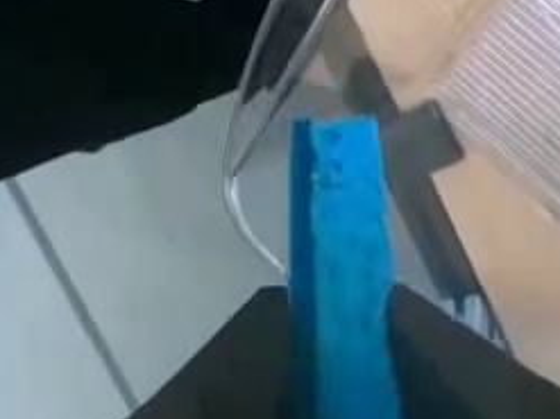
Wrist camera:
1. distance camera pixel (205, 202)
About 162.3 centimeters from the camera.
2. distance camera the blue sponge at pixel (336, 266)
About 9.7 centimeters from the camera.
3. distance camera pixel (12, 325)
About 243.5 centimeters from the camera.
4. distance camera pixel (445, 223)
About 29.3 centimeters from the camera.
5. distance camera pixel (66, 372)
About 234.0 centimeters from the camera.
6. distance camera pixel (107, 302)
About 203.9 centimeters from the camera.
